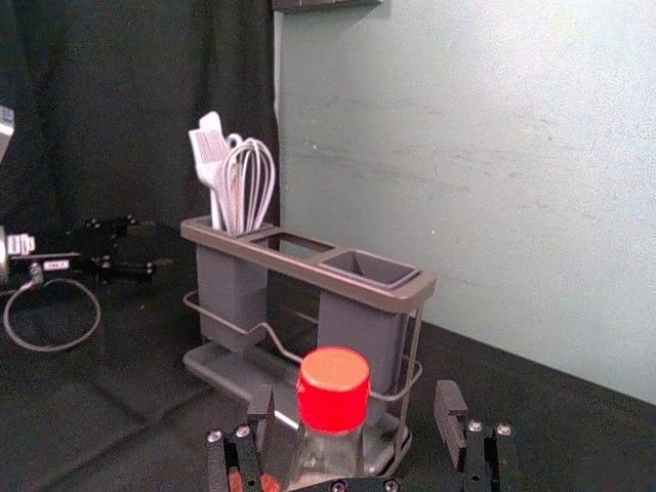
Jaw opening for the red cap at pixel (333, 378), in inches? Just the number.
1.1
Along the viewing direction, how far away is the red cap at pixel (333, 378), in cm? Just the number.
16.2
